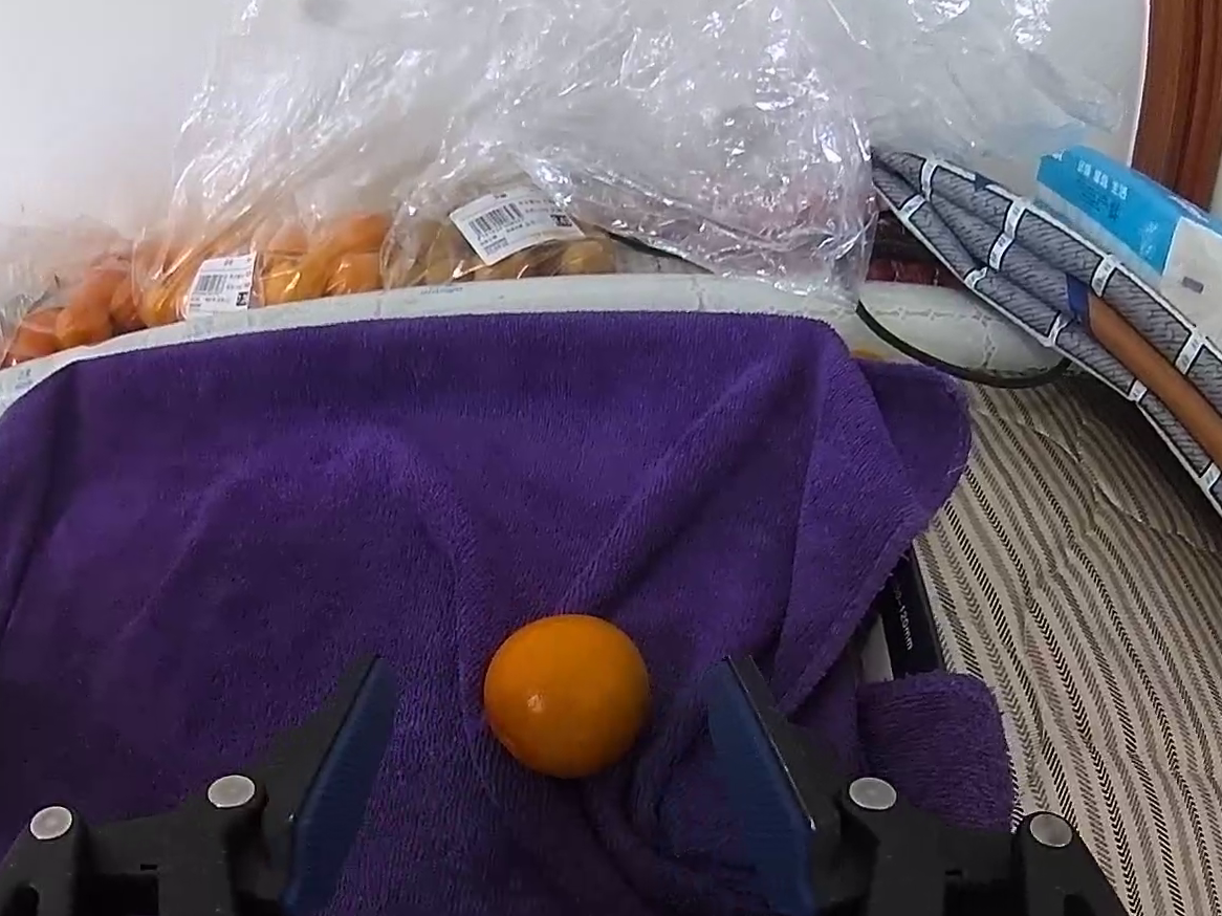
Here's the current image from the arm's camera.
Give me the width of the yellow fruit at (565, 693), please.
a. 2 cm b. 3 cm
b
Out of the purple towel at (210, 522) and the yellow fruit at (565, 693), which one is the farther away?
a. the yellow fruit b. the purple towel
b
